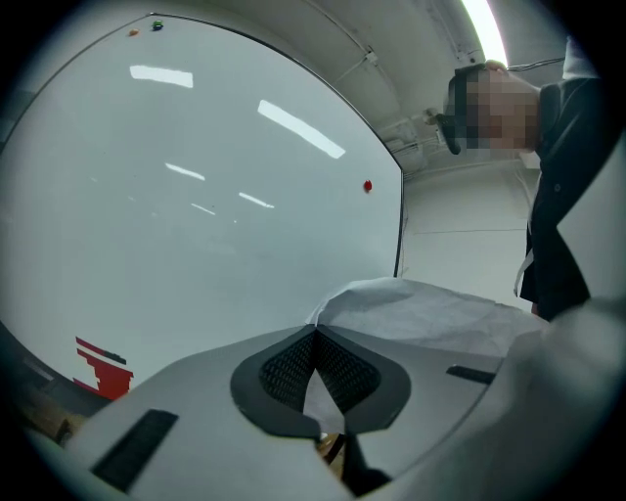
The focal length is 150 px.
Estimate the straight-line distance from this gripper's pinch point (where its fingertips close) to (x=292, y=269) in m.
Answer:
0.154

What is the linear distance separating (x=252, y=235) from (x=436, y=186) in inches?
100.87

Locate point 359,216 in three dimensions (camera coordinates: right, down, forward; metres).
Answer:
(0.118, -0.089, 0.362)

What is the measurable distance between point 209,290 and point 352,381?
0.204m

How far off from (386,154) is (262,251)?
0.620 m

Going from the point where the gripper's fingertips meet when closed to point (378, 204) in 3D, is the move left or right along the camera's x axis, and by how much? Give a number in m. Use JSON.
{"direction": "right", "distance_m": 0.191}

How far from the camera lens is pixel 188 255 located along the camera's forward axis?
165 mm

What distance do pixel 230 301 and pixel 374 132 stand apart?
2.295ft

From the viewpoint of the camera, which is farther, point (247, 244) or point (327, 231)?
point (327, 231)

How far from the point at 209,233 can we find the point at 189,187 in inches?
2.93

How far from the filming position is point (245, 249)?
0.690ft

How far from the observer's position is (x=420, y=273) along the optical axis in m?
1.561

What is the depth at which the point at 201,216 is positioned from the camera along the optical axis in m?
0.175

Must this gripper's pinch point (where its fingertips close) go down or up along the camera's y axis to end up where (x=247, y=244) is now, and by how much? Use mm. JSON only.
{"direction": "up", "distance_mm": 65}

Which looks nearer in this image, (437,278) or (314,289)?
(314,289)

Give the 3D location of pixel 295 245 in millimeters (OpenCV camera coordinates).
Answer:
(-31, -12, 260)

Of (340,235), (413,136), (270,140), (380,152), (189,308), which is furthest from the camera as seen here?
(413,136)

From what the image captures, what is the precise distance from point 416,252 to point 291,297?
1.973 meters

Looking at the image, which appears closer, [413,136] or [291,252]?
[291,252]

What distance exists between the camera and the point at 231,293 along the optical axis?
0.646 ft

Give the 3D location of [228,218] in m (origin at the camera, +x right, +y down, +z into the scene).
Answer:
(-0.124, -0.048, 0.196)

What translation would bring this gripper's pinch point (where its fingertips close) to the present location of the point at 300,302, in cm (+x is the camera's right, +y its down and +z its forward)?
(-3.1, 4.1, 15.3)

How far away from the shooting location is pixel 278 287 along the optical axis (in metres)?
0.239

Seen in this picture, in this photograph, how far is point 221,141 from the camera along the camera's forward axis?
183 mm

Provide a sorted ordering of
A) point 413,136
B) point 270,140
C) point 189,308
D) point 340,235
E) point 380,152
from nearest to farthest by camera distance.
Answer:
point 189,308, point 270,140, point 340,235, point 380,152, point 413,136

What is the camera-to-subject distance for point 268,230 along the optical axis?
9.12 inches

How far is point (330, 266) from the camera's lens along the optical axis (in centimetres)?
30.5
